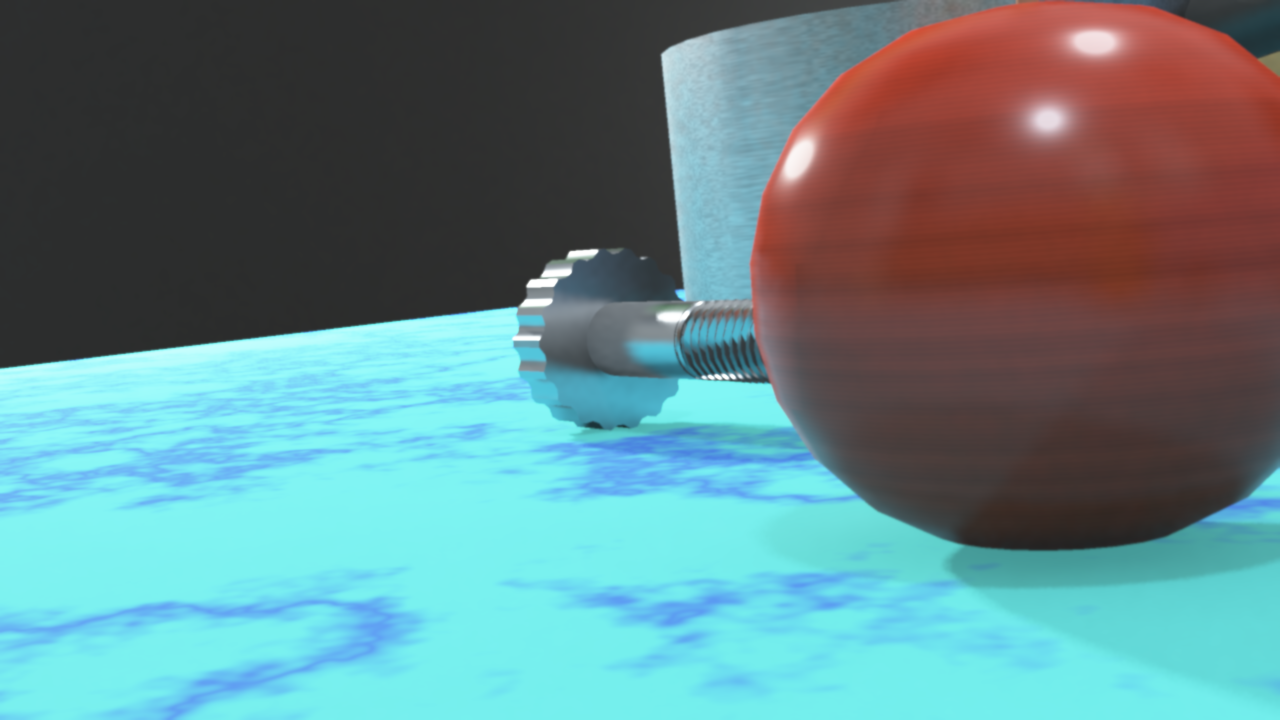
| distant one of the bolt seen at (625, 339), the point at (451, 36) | The point at (451, 36). |
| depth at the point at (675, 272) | 3205 millimetres. |
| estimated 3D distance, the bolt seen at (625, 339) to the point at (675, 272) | 2895 millimetres. |
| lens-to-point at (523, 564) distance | 197 millimetres. |
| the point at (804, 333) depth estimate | 169 millimetres. |
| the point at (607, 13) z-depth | 3201 millimetres. |
